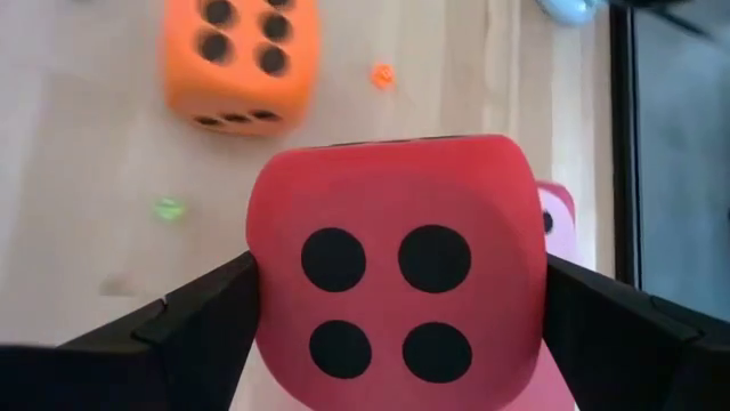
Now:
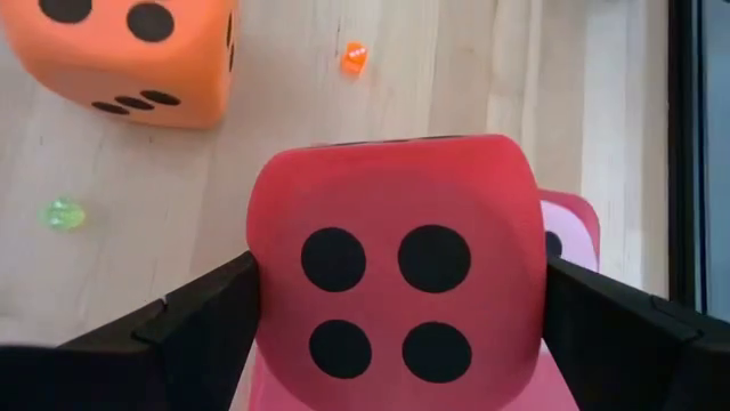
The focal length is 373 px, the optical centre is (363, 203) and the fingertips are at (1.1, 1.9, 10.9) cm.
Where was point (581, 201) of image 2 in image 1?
[562, 187]
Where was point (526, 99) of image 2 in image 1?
[510, 106]
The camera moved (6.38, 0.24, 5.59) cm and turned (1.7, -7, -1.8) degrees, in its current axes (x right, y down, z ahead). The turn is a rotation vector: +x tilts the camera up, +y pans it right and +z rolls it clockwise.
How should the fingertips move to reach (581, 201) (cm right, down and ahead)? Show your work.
Same point in image 1: (562, 187)
Lens distortion: small
Corrected for the turn = (562, 187) rotated by (-1.7, 7, 1.8) degrees = (625, 205)
Disparity in x = 625 - 581 = 44 px
Pixels from centre = 625 - 363 = 262 px
Depth = (focal length * move right - pixels from centre * move ahead) / disparity = (373 * 6.38 - 262 * 5.59) / 44 = (2379.74 - 1464.58) / 44 = 915.16 / 44 = 20.8 cm
Right of the camera = (x - centre x) * depth / focal length = (581 - 363) * 20.8 / 373 = 12.2 cm
Down from the camera = (y - centre y) * depth / focal length = (201 - 203) * 20.8 / 373 = -0.1 cm
From the fingertips = (right, down, depth) - fingertips = (12.2, -0.1, 20.8) - (1.1, 1.9, 10.9) = (11.1, -2.0, 9.9) cm
Between the fingers? no
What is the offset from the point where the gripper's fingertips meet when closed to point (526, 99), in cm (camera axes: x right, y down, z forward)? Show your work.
Same point in image 1: (510, 106)
Lens distortion: small
Corrected for the turn = (510, 106) rotated by (-1.7, 7, 1.8) degrees = (567, 118)
Disparity in x = 567 - 526 = 41 px
Pixels from centre = 567 - 363 = 204 px
Depth = (focal length * move right - pixels from centre * move ahead) / disparity = (373 * 6.38 - 204 * 5.59) / 41 = (2379.74 - 1140.36) / 41 = 1239.38 / 41 = 30.2 cm
Right of the camera = (x - centre x) * depth / focal length = (526 - 363) * 30.2 / 373 = 13.2 cm
Down from the camera = (y - centre y) * depth / focal length = (99 - 203) * 30.2 / 373 = -8.4 cm
From the fingertips = (right, down, depth) - fingertips = (13.2, -8.4, 30.2) - (1.1, 1.9, 10.9) = (12.1, -10.3, 19.3) cm
Between the fingers? no
